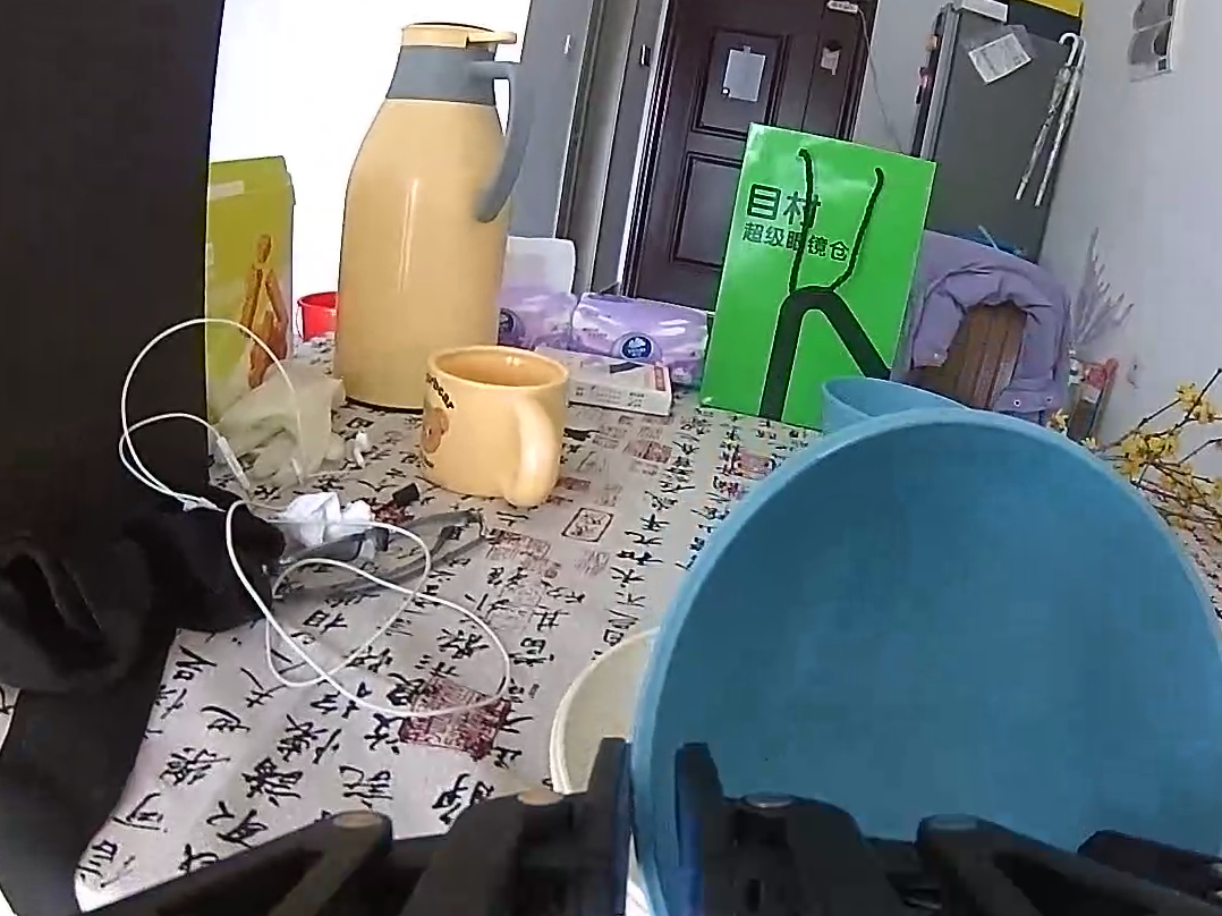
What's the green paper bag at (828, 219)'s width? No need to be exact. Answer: 17 centimeters
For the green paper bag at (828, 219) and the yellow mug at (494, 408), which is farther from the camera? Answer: The green paper bag
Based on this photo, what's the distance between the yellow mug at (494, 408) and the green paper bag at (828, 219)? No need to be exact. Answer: 38 centimeters
